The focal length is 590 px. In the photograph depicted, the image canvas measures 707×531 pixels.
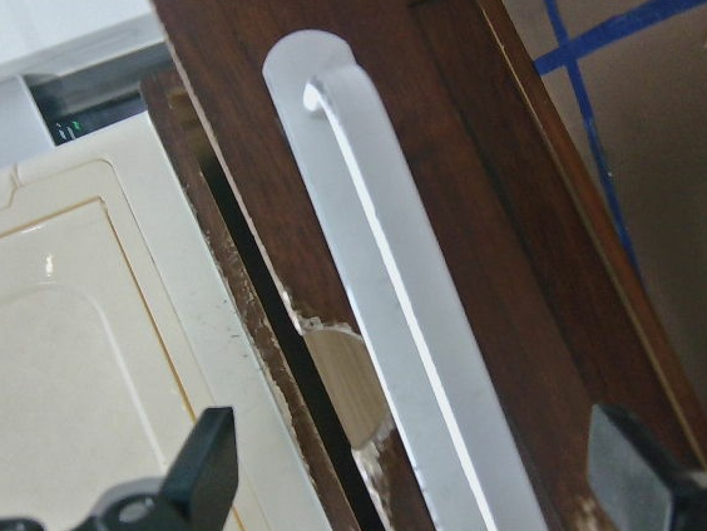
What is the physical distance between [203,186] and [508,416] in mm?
197

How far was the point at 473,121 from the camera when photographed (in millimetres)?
322

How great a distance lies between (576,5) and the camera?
27.8cm

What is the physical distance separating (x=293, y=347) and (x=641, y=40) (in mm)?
212

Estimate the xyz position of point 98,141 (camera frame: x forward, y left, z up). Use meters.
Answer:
(0.304, 0.131, 0.064)

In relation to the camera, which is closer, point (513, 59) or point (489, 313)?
point (489, 313)

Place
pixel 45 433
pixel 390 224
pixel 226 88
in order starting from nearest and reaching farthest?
pixel 390 224
pixel 226 88
pixel 45 433

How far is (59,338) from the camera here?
11.40 inches

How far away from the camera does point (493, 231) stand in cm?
17.3

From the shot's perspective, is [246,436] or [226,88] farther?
[246,436]

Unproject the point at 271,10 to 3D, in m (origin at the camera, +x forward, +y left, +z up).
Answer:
(0.163, 0.023, 0.071)

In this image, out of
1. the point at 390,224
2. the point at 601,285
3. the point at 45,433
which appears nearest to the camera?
the point at 390,224

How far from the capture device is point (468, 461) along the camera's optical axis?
13.7cm

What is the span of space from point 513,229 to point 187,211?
173 mm

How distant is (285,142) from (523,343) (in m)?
0.09

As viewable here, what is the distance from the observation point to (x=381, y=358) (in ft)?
0.51

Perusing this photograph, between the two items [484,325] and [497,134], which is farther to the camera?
[497,134]

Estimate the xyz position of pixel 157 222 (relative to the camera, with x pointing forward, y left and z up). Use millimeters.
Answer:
(301, 100, 22)

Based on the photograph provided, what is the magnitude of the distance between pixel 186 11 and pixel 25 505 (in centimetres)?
24.3

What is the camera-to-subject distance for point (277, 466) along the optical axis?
292 millimetres

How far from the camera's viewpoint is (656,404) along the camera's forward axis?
31.2 cm

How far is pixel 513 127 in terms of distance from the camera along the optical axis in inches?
12.73

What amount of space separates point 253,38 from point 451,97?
0.599ft
